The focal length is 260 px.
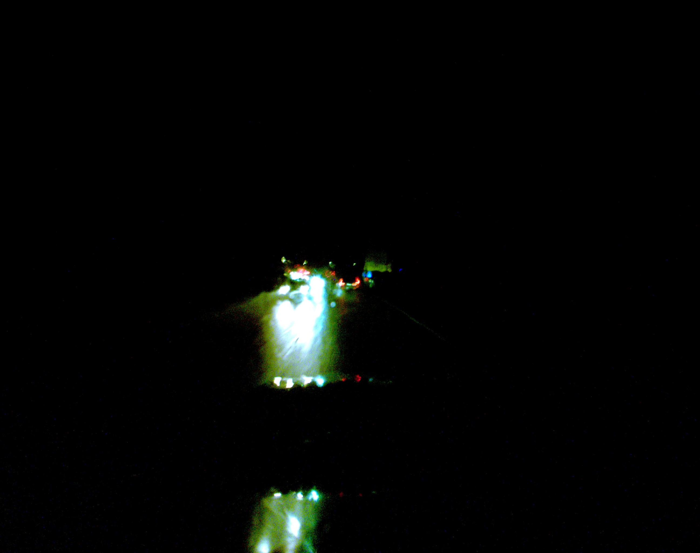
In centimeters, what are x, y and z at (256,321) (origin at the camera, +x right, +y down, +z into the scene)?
(-344, 160, 916)

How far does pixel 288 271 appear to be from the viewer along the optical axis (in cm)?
3037

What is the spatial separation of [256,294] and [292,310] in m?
12.9

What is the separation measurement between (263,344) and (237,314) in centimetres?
547

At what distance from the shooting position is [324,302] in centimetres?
1520

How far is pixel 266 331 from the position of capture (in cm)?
731

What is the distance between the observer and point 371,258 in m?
40.9

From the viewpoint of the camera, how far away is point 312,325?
8.09m

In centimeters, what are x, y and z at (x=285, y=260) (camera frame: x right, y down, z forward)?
(-808, -170, 3053)

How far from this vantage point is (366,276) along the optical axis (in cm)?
4086

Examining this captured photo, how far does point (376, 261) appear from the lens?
40950 millimetres

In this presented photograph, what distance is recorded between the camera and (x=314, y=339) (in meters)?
6.34

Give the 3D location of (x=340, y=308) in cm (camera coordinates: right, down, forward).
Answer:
(-69, 153, 1228)

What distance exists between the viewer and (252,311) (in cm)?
1172
